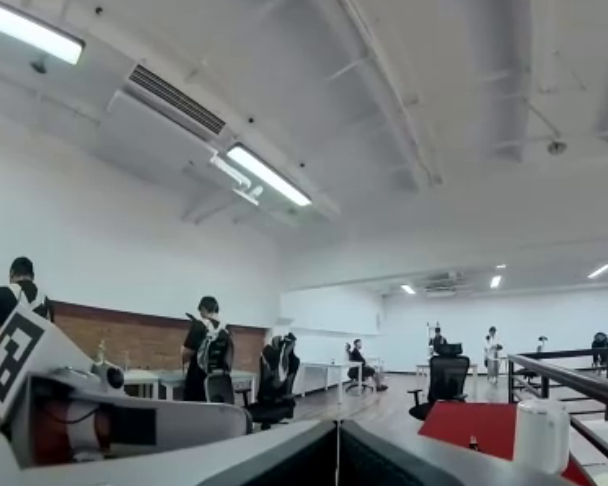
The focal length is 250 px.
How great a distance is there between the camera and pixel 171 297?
2.90m

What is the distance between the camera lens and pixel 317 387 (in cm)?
456.6

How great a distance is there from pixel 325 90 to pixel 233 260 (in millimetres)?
2583

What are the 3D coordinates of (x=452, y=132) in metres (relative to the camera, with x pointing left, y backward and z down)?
(-1.633, -2.512, -1.349)

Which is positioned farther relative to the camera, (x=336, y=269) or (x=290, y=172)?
(x=336, y=269)

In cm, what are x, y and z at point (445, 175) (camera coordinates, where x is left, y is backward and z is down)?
(-190.6, -310.0, -101.7)

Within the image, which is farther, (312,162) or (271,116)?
(312,162)

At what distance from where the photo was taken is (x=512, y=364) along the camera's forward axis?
1.83 m

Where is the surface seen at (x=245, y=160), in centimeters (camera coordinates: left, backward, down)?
(54.9, -233.4, -77.6)

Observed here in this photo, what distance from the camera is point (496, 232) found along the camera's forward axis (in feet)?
8.17

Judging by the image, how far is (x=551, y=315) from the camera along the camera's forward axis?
369.5 cm

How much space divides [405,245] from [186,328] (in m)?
3.12

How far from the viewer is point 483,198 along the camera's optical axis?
272.1cm

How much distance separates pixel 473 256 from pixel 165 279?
149.47 inches

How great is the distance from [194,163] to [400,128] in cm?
200.9

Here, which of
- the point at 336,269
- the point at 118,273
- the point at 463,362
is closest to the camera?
the point at 463,362

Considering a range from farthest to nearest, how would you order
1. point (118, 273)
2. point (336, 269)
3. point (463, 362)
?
point (336, 269)
point (118, 273)
point (463, 362)

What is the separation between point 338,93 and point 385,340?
551.4cm

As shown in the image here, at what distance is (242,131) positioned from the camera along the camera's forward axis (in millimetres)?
2521

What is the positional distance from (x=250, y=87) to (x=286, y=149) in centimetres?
83.2

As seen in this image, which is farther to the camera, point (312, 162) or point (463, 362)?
point (312, 162)

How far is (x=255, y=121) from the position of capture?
254.7 centimetres

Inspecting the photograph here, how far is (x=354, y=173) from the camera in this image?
3220mm
